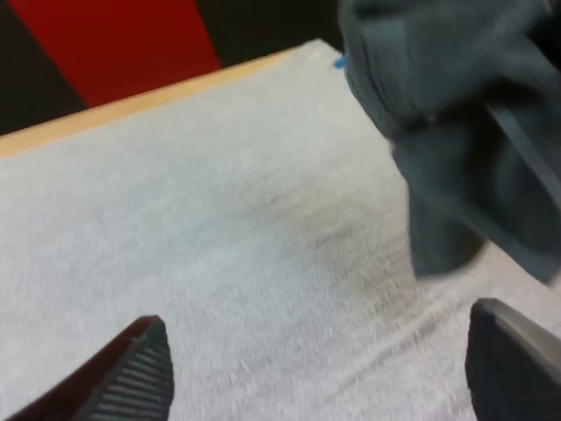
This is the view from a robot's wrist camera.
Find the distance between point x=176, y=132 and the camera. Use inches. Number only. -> 26.8
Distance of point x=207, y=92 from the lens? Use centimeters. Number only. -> 75.8
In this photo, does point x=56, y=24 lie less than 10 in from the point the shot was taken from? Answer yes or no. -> No.
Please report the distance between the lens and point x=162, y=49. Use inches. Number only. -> 35.5
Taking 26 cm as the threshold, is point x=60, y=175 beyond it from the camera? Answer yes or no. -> Yes.
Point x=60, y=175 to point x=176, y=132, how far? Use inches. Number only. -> 6.0
